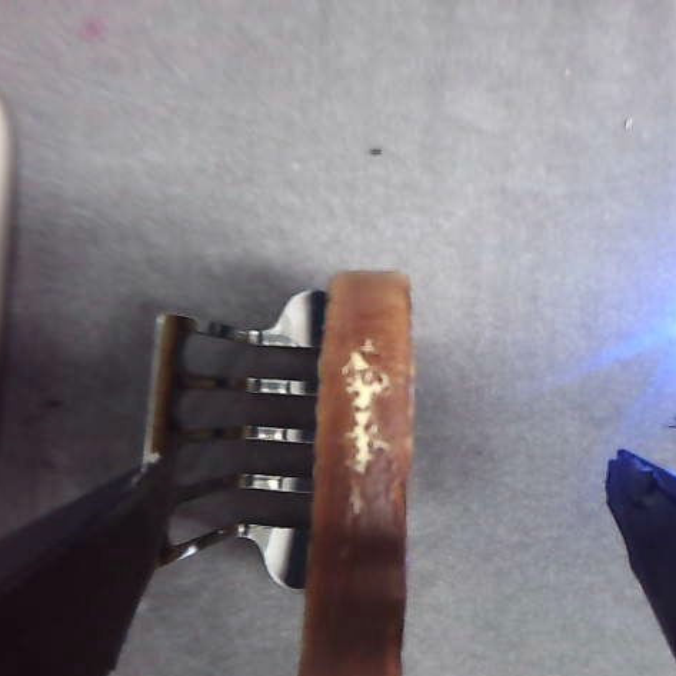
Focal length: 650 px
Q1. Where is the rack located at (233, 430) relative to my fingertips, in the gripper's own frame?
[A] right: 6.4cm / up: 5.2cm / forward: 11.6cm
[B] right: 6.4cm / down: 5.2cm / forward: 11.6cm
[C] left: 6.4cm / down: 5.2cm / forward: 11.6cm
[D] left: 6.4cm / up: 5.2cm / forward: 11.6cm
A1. [C] left: 6.4cm / down: 5.2cm / forward: 11.6cm

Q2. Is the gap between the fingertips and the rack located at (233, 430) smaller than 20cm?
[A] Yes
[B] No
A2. [A] Yes

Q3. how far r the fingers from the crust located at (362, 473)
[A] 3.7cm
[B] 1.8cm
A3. [B] 1.8cm

